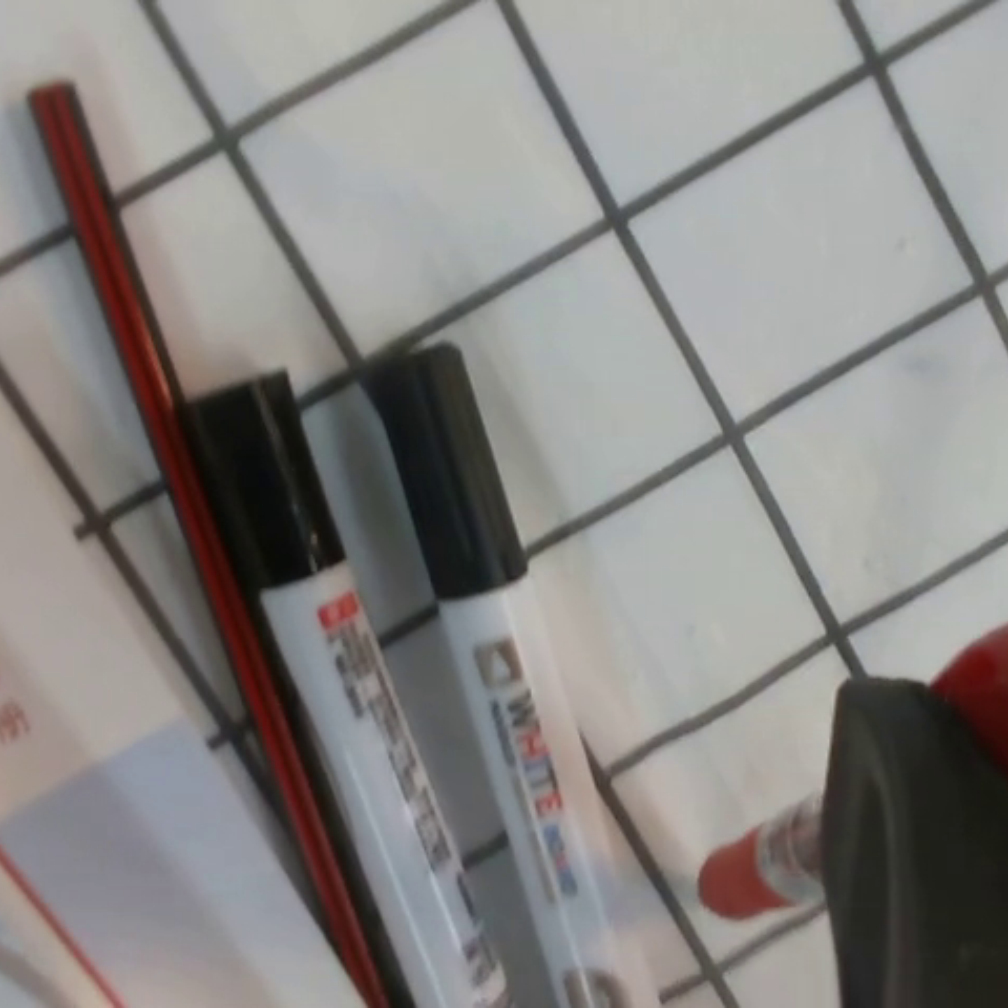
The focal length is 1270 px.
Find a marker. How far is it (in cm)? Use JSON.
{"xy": [423, 400], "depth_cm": 19.0}
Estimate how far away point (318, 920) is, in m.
0.206
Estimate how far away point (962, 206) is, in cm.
20.8
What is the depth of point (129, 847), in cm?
19.8
